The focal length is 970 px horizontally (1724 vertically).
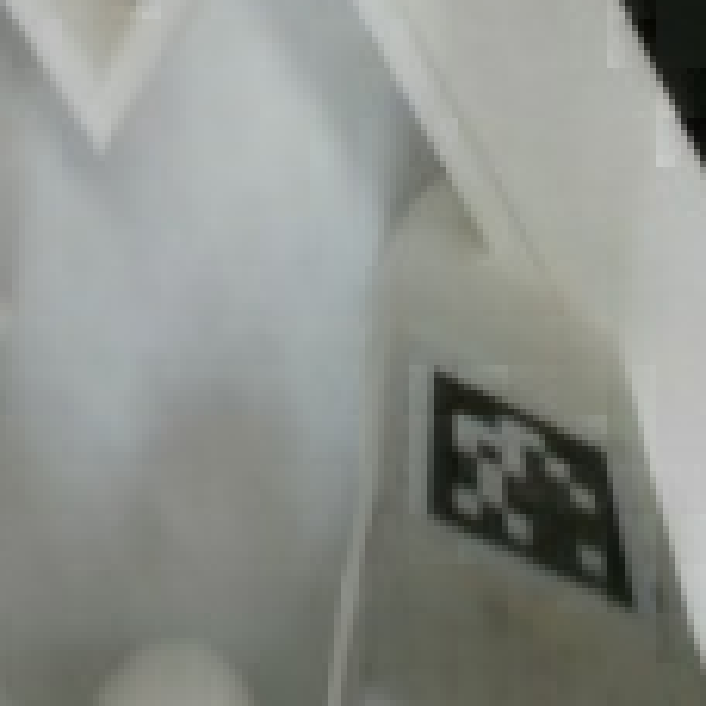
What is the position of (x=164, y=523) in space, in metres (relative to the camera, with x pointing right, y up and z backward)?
(-0.031, -0.016, -0.169)

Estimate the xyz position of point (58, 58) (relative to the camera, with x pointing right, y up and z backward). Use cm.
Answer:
(-3.7, 2.1, -12.8)

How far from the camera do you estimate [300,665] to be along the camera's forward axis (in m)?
0.17

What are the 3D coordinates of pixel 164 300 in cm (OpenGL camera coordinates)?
(-3.0, 0.5, -16.1)

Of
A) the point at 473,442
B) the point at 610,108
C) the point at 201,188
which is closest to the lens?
the point at 473,442

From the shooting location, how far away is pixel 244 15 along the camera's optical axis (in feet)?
0.49

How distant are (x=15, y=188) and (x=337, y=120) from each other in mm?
50

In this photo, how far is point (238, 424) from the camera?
164 mm

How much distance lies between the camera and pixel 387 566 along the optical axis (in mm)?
82

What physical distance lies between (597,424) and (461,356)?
0.64 inches

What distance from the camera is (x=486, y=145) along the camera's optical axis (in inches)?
4.87

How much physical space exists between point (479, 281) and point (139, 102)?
0.06 metres

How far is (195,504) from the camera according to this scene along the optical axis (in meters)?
0.17

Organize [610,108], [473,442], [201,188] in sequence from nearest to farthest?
[473,442] < [610,108] < [201,188]

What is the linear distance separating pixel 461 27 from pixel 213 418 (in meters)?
0.06

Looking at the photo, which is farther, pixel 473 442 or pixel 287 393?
pixel 287 393

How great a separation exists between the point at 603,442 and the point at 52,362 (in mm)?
94

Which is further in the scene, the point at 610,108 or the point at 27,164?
the point at 27,164

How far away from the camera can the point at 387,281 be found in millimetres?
138

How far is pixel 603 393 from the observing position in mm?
116

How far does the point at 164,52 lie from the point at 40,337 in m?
0.03

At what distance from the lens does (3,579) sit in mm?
173
